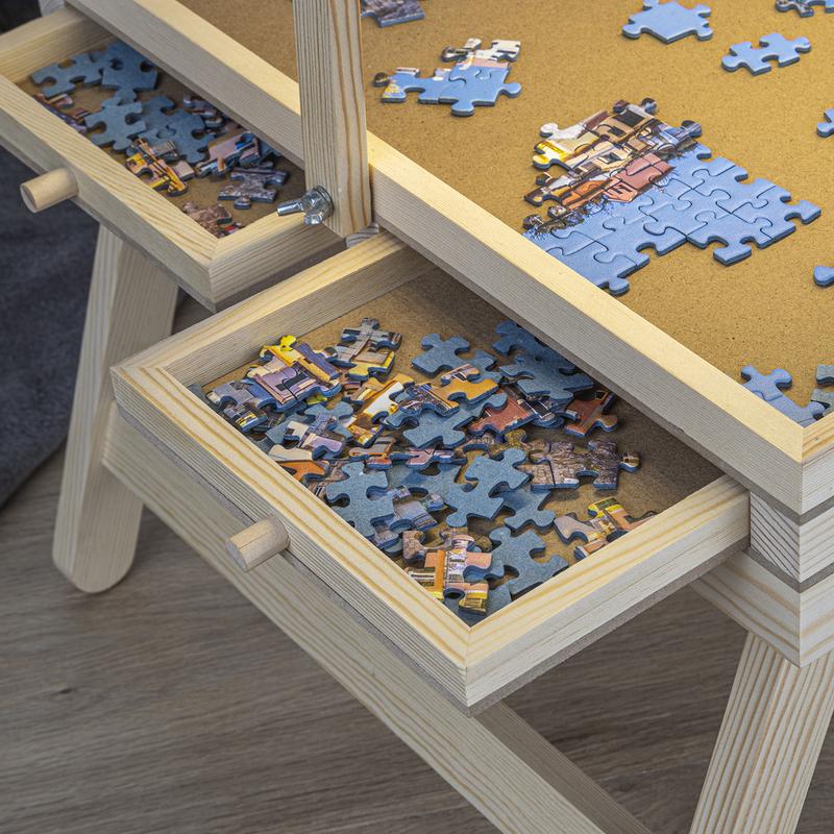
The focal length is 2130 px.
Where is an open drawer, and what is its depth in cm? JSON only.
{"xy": [352, 557], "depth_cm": 72.6}
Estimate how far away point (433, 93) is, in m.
0.866
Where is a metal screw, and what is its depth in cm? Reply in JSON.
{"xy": [309, 206], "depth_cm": 83.5}
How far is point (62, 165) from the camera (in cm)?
88.2
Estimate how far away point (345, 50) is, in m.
0.780
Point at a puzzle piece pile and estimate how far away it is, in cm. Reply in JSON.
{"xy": [442, 452], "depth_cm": 78.7}
